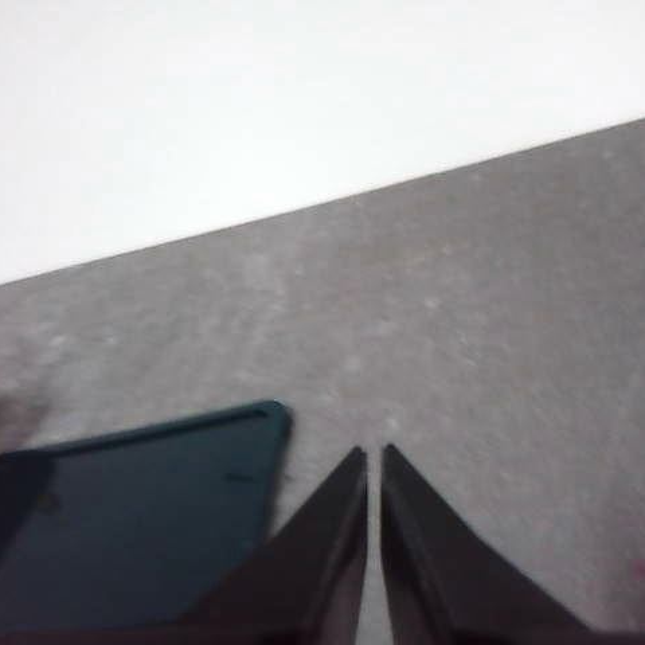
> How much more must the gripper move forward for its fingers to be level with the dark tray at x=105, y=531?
20.8 centimeters
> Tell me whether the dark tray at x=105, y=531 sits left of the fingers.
yep
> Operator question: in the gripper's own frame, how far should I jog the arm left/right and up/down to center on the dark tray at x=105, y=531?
16.9 centimeters to the left; 19.3 centimeters down
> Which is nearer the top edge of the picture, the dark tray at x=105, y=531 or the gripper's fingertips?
the gripper's fingertips
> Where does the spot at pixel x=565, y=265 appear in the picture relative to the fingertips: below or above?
above
